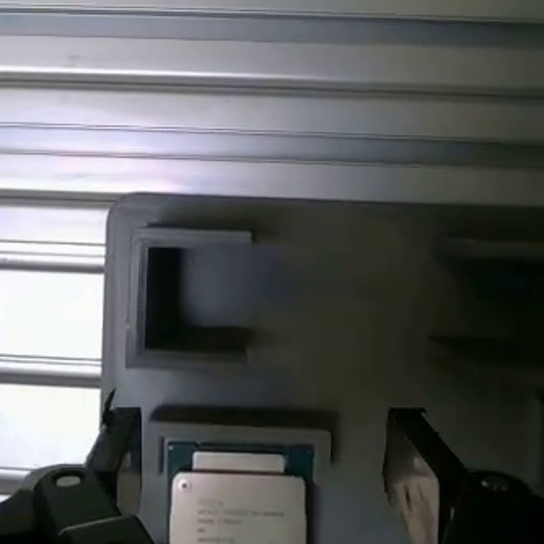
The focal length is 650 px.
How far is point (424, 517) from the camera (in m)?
0.121
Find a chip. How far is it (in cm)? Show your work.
Pixel: (236, 523)
Endpoints: (170, 531), (307, 531)
Apparent size = 307 − 170 = 137 px
Actual size ≈ 4.2 cm
Distance from the camera = focal length × actual size ÷ apparent size = 650 × 4.2 ÷ 137 = 19.9 cm
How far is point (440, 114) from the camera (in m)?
0.214
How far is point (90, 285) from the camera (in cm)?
22.0
